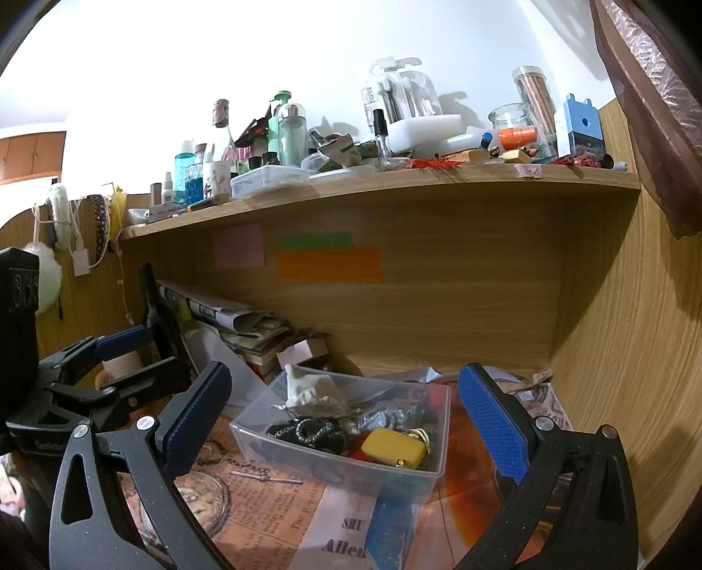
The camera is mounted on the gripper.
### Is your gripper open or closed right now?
It's open.

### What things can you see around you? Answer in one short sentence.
I can see a clear plastic bin with small pouches and beads in it, a stack of papers, sticky notes, and a shelf crowded with bottles and jars.

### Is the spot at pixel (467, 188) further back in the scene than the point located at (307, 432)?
No

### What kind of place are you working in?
A cluttered wooden desk with a shelf

